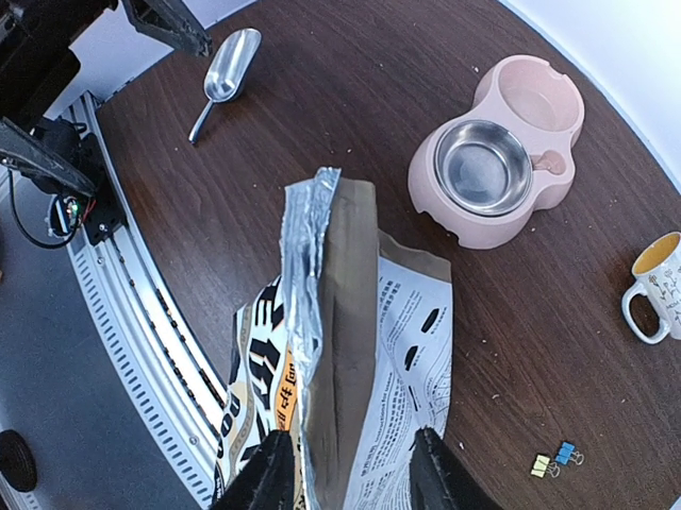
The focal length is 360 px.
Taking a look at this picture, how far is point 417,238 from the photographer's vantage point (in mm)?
414

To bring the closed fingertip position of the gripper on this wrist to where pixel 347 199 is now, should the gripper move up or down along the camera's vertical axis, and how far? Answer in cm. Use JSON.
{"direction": "up", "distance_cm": 7.4}

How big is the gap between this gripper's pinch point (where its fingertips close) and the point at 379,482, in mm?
123

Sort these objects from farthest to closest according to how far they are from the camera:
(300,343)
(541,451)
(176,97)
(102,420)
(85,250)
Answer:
(176,97) → (85,250) → (102,420) → (541,451) → (300,343)

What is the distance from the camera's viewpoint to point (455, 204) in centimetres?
37.6

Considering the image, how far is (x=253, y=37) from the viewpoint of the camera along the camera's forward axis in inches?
16.70

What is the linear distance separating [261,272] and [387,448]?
27.8 cm

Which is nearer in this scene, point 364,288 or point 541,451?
point 364,288

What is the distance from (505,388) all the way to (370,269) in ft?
1.083

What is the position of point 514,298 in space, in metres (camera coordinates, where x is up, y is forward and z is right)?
(-0.053, 0.391, 0.198)

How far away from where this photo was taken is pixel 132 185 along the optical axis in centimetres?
45.4

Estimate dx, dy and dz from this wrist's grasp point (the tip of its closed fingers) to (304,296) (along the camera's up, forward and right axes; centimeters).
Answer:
(4.0, 2.3, -1.5)

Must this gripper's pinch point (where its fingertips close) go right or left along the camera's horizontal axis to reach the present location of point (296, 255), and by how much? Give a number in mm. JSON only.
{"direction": "left", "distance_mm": 18}

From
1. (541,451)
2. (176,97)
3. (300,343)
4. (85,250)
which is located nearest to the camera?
(300,343)

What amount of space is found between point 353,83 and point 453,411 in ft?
1.447

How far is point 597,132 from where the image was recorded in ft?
1.424

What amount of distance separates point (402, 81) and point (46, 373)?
0.686 metres

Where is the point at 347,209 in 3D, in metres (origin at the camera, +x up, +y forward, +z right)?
(0.015, 0.130, 0.001)

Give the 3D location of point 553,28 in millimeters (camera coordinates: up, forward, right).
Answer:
(391, 471, 362)

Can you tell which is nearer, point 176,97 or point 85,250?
point 85,250

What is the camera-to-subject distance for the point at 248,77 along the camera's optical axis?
482 mm

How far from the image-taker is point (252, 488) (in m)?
0.063

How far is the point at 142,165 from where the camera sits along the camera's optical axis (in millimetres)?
461

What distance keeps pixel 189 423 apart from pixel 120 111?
0.494 metres

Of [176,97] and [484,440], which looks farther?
[176,97]

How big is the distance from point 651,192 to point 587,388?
1.029ft

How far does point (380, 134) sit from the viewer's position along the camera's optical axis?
0.446 metres
